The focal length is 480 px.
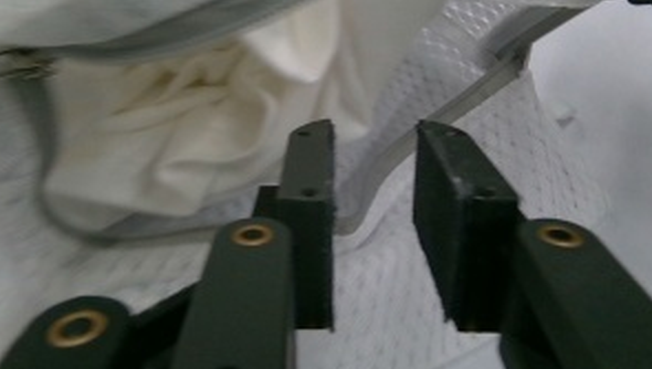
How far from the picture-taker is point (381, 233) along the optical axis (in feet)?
0.561

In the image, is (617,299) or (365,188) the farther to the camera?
(365,188)

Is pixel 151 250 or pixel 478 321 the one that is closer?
pixel 478 321

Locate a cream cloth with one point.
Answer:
(191, 111)

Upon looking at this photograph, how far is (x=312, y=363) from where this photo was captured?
141 mm

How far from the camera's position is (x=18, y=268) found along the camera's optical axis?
14.2cm

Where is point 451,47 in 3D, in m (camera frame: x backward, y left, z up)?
(-0.230, -0.061, 0.067)

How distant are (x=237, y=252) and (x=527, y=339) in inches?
1.73

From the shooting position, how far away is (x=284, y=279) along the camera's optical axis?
0.206ft

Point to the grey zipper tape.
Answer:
(449, 113)

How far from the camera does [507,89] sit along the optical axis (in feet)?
0.745

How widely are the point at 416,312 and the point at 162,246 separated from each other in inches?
3.30

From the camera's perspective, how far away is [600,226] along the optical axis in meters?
0.208

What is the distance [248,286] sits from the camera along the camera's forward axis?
6.1cm

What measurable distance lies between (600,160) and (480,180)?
184 millimetres

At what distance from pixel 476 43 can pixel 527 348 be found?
0.192 metres

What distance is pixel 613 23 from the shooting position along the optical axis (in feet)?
0.984

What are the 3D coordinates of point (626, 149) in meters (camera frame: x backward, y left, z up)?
(-0.240, -0.152, 0.018)

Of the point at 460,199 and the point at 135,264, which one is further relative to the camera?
the point at 135,264
